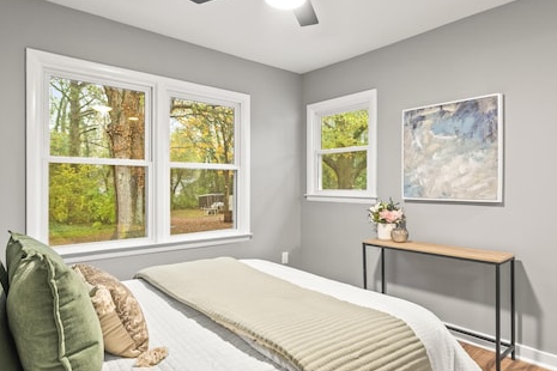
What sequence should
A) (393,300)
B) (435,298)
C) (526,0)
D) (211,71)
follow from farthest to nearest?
(211,71), (435,298), (526,0), (393,300)

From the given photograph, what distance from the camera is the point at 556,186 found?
7.84 ft

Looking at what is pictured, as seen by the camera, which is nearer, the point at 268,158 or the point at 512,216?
the point at 512,216

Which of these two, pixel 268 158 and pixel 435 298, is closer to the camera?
pixel 435 298

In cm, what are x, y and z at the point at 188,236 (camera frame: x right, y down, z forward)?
(-85, 49, 364)

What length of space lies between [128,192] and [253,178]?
1.24 meters

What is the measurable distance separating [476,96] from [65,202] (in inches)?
131

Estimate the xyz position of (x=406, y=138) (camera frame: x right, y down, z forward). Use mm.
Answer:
(1149, -421, 3271)

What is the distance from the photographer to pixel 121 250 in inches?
125

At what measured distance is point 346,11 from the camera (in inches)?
112

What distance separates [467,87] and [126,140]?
2859mm

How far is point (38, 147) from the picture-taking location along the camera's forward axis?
2.84 meters

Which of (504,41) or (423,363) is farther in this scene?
(504,41)

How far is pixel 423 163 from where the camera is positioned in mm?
3134

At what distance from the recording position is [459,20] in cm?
292

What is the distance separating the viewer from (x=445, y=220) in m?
3.00

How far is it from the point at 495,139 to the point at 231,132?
8.09 feet

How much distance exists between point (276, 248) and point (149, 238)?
1.40m

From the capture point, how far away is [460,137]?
2873 mm

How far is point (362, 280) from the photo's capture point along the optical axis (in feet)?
12.2

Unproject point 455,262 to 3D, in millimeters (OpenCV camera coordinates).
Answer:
(1439, 627, 2922)

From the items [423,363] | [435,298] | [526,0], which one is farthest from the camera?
[435,298]

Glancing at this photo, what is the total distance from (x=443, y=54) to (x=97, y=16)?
110 inches
